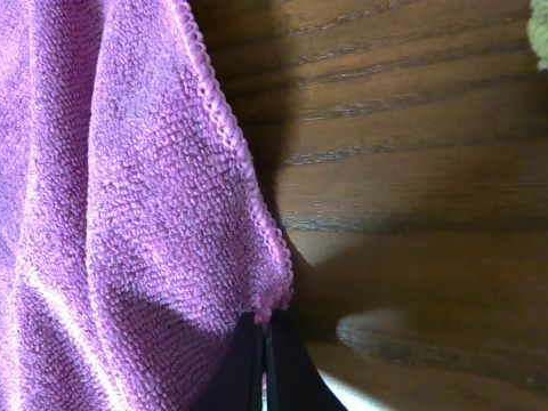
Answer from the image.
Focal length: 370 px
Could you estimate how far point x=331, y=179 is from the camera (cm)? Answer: ~9.0 cm
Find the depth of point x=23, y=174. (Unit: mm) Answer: ~134 mm
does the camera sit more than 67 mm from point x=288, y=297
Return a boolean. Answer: True
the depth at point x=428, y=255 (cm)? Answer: ~8.2 cm
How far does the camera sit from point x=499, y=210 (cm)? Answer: ~7.6 cm
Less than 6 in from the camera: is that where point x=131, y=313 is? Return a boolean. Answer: True
